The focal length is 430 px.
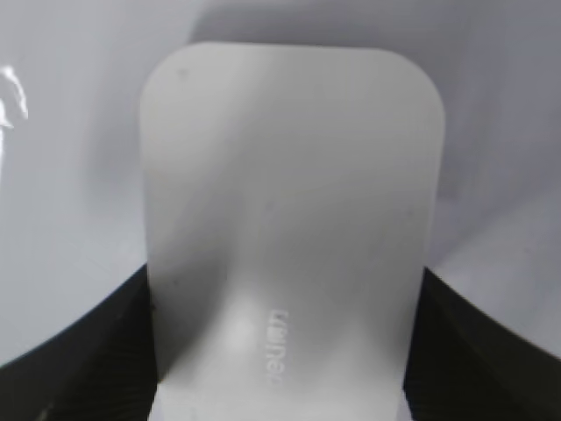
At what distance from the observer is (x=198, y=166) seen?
0.10 m

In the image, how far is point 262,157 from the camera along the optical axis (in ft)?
0.31

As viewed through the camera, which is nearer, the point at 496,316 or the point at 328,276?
the point at 328,276

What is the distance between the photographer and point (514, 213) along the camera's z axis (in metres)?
0.13

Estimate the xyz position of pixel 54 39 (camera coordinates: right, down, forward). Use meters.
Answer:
(-0.064, -0.044, 0.122)

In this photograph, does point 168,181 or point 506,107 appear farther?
point 506,107

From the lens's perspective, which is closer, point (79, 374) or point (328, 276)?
point (79, 374)

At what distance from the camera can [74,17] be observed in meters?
0.12

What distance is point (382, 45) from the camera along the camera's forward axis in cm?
11.6

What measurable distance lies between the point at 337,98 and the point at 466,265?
8.0cm

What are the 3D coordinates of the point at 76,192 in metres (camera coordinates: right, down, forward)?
(-0.067, -0.001, 0.141)

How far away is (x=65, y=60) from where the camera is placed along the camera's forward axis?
0.408 feet

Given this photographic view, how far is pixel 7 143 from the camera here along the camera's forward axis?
0.14 metres

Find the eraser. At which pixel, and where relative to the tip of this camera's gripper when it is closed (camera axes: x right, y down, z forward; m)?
[289, 219], offset (0.003, -0.020, -0.023)

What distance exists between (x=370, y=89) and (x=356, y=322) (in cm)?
5.5

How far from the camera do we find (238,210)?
0.10m

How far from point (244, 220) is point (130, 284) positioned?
0.099ft

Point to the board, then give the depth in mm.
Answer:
[70,175], 139 mm

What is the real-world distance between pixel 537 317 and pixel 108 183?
148mm
